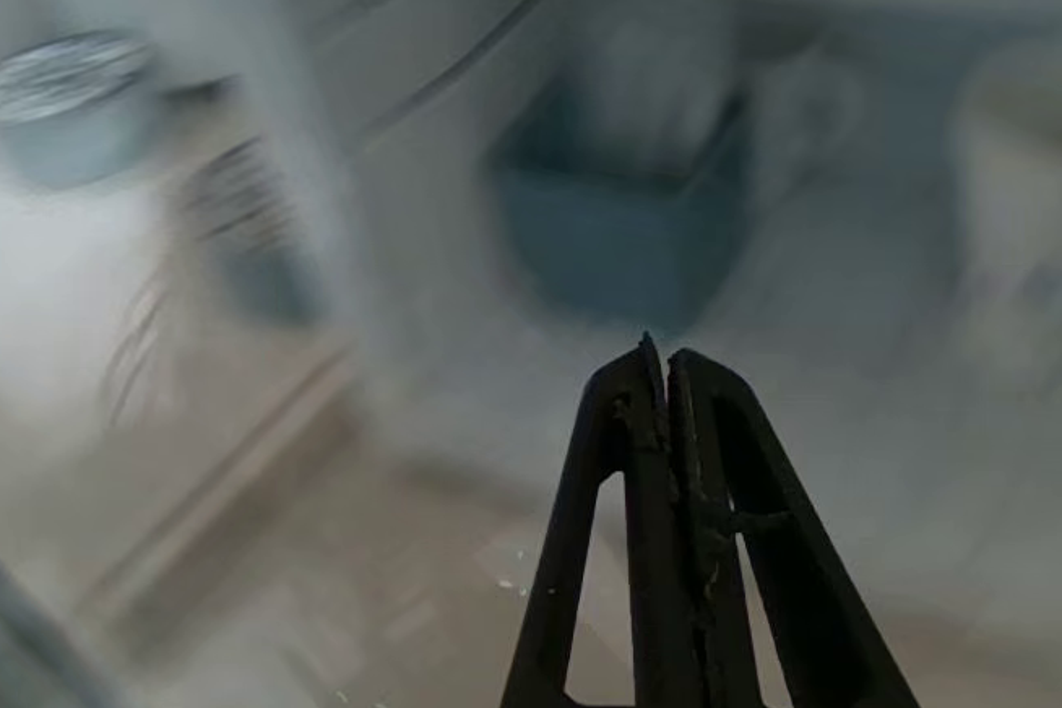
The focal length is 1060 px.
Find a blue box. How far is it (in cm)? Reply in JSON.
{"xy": [627, 241], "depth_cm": 40.4}
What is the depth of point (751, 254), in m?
0.479
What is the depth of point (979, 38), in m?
0.427
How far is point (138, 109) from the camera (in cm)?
71.1
